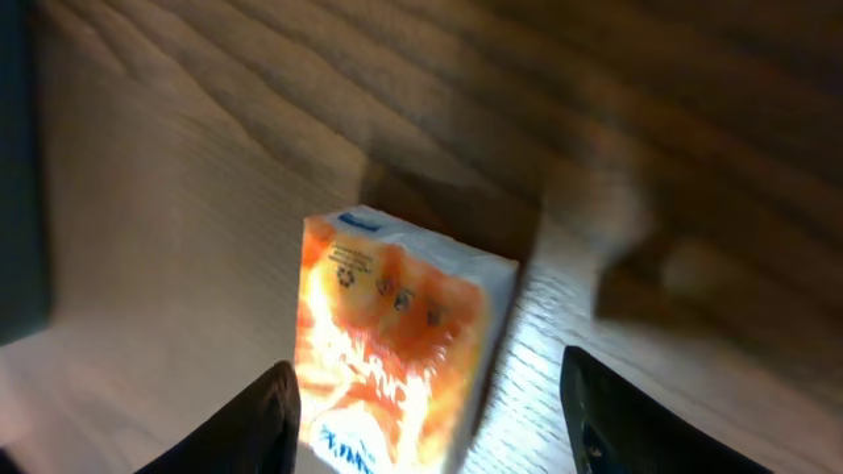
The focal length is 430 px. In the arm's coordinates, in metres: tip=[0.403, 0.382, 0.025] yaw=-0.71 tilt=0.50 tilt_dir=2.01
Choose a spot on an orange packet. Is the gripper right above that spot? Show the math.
Orange packet: pixel (394, 344)
Where the gripper would land: (421, 386)
Error right in the image ~ -0.006 m
Error up in the image ~ 0.009 m
Image right, in the arm's axes = (cos(yaw), sin(yaw)) = (cos(-0.71), sin(-0.71)) = (0.758, -0.652)
Image up, in the arm's axes = (-sin(yaw), cos(yaw)) = (0.652, 0.758)
Move = error right * image right + error up * image up = -0.006 * (0.758, -0.652) + 0.009 * (0.652, 0.758) = (0.001, 0.011) m
New position = tip + move = (0.403, 0.382) + (0.001, 0.011) = (0.404, 0.393) m
Distance to move = sqrt(0.001**2 + 0.011**2) = 0.011 m
Lined up (within 0.02 m)? 0.011 < 0.02, so yes
